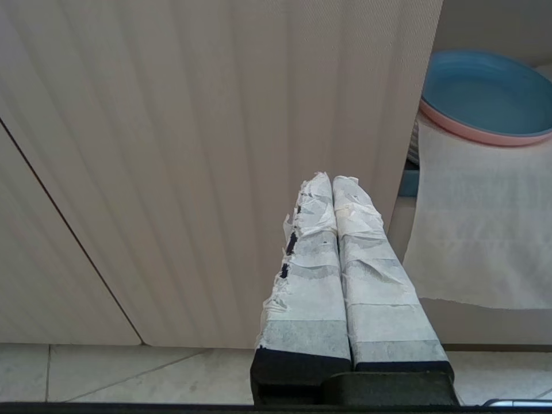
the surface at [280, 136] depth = 14 in
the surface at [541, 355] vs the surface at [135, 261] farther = The surface at [541, 355]
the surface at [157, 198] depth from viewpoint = 17 in
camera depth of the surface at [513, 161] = 16 in
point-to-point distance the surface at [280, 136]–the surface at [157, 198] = 6 in
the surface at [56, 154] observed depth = 16 in
